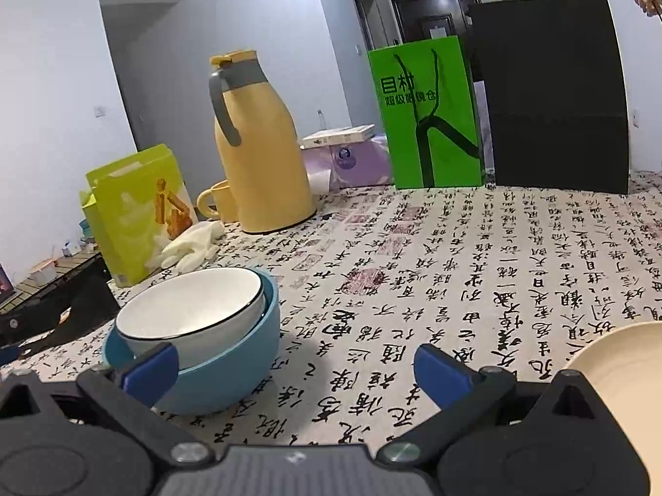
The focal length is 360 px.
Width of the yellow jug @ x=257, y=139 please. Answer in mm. about 139 millimeters
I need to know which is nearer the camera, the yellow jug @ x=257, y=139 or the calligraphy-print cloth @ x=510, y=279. the calligraphy-print cloth
